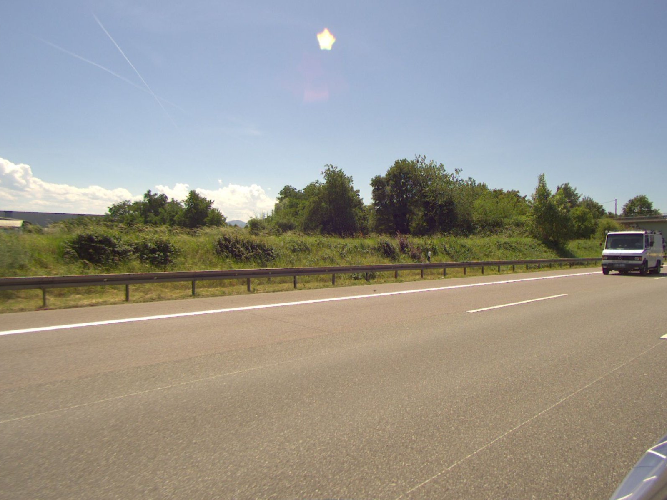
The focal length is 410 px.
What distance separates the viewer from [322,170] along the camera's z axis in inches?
2514

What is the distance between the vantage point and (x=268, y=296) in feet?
40.7

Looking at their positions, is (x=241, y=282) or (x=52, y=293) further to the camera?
(x=241, y=282)

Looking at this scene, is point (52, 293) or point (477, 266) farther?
point (477, 266)

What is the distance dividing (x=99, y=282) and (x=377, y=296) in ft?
26.0

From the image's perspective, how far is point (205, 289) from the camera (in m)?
14.4

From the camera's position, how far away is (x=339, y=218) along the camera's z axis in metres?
68.2

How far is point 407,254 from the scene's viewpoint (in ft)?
80.6

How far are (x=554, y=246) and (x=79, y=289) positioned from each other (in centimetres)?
3966

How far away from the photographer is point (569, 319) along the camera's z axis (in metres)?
8.60

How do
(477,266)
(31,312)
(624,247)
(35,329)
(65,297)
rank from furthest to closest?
(477,266), (624,247), (65,297), (31,312), (35,329)

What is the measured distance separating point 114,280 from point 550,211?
39980mm

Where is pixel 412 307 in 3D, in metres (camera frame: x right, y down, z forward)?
(1.98, 1.37, 10.33)

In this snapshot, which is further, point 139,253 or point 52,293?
point 139,253

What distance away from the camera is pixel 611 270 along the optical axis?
2522 cm

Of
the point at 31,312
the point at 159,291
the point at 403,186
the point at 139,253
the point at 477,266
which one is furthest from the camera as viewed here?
the point at 403,186

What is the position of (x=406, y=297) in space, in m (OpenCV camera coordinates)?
(2.17, 1.35, 12.30)

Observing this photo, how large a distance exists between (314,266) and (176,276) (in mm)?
8000

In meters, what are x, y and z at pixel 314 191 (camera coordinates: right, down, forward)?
(-3.00, -9.18, 66.83)

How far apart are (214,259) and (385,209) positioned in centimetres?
4605

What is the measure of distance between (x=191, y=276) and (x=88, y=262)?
4.12 metres

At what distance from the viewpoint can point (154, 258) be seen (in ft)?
50.2

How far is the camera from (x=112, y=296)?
40.6 feet
